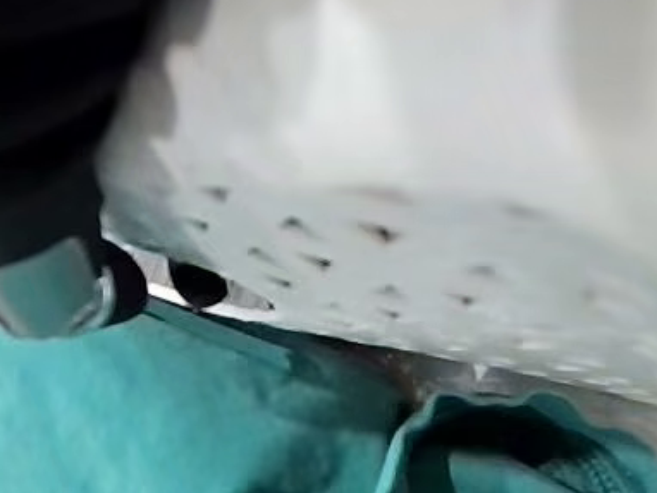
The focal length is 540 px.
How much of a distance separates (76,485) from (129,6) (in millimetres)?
137

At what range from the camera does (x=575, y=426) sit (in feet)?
0.378

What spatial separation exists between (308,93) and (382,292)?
0.035m

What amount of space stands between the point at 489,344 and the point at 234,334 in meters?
0.074

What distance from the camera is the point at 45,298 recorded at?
82 millimetres

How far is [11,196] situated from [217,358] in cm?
8.2

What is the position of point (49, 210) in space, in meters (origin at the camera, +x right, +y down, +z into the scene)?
(-0.036, -0.005, 0.070)

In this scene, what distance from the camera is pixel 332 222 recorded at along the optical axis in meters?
0.064

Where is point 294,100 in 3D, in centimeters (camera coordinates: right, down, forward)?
(-0.3, -1.5, 5.5)

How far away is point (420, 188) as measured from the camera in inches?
2.10

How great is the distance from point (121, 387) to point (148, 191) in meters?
0.087

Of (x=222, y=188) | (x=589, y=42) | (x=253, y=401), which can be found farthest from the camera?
(x=253, y=401)

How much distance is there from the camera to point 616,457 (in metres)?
0.111

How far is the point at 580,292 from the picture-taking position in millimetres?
61

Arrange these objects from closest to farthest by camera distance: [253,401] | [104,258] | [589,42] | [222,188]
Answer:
1. [589,42]
2. [222,188]
3. [104,258]
4. [253,401]

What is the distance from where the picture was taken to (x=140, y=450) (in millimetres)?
138

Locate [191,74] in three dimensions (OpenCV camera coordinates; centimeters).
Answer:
(-1.5, -1.9, 6.0)

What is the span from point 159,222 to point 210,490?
0.260 ft

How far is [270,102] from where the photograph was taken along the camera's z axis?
57 millimetres

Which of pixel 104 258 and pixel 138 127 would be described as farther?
pixel 104 258

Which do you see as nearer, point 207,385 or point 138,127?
point 138,127

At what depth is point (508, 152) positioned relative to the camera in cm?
4.8
